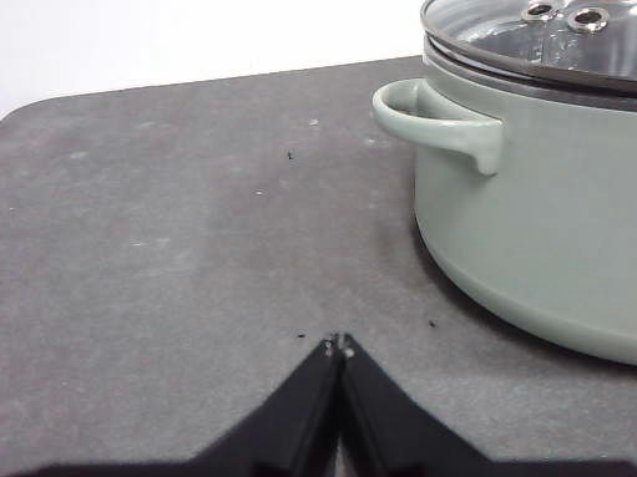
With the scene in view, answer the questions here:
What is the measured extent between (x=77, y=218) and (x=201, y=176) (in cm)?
10.6

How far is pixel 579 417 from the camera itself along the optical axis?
246 mm

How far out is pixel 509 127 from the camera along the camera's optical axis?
0.229 m

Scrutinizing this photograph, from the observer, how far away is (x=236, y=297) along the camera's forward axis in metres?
0.349

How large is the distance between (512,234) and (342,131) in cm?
33.5

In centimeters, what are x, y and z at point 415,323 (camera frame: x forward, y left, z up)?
(31.0, -5.4, -4.7)

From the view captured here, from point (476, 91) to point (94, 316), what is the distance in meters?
0.253

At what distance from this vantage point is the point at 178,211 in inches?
17.68

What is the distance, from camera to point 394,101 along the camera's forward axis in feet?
0.898

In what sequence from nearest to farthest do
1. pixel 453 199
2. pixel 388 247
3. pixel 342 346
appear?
pixel 342 346 < pixel 453 199 < pixel 388 247

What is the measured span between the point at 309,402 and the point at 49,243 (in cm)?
38.6

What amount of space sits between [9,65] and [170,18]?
0.205 m

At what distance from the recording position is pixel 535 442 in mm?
239

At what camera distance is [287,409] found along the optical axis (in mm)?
94

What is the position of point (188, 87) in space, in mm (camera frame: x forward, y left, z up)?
(729, 165, 192)

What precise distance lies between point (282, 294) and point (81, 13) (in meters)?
0.532

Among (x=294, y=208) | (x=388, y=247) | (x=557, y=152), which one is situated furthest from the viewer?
(x=294, y=208)

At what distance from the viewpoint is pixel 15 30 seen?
0.694m

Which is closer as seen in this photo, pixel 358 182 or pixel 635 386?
pixel 635 386

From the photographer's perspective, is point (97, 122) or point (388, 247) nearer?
point (388, 247)

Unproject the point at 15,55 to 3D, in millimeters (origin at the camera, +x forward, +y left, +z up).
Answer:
(708, 369, 224)

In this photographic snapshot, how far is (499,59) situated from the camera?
0.224 meters

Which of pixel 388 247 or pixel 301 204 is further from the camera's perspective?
pixel 301 204
